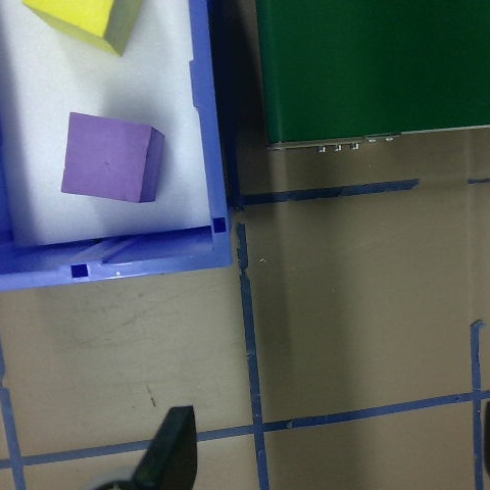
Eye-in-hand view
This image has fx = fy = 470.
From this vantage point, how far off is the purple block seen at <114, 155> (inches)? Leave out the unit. 14.0
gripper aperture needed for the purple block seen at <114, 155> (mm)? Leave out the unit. 72
